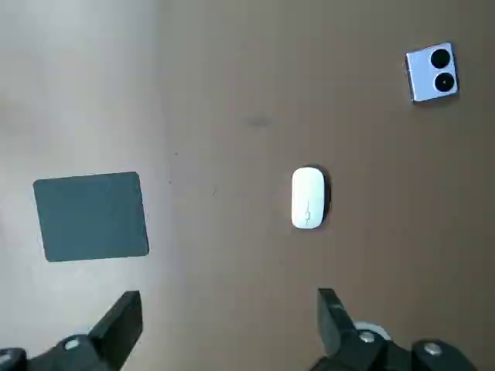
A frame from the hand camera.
1. What's the distance between the gripper's fingertips and the white mouse? Give it in cm. No need to be exact.
about 40cm
